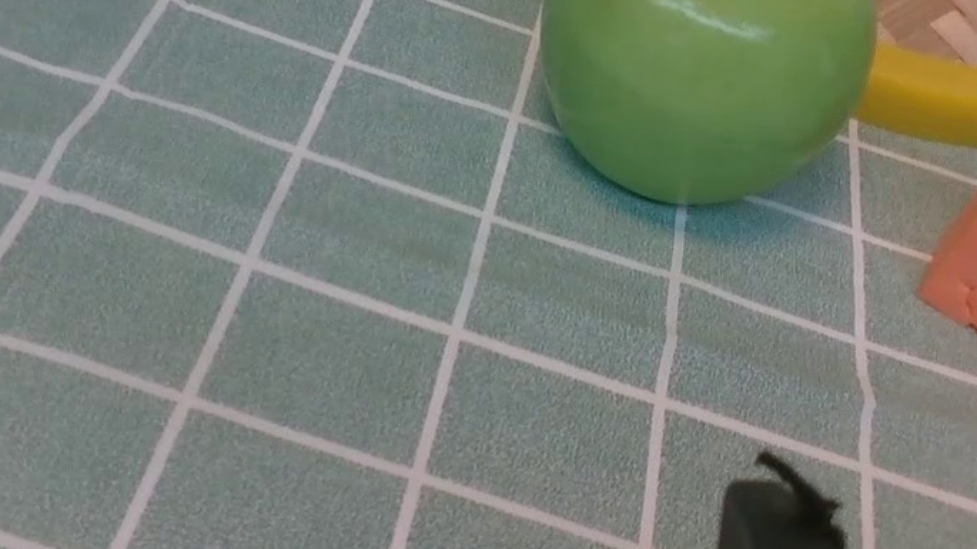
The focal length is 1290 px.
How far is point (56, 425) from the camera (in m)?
0.24
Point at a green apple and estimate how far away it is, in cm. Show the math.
Position in the image: (710, 13)
Endpoints: (541, 34), (876, 34)
Size in pixels = 876 - 541 = 335 px
Actual size: about 7.7 cm
Distance = focal length * actual size / size in pixels = 1290 * 7.7 / 335 = 29.7 cm
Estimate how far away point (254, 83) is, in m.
0.32
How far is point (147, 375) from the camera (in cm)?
25.5
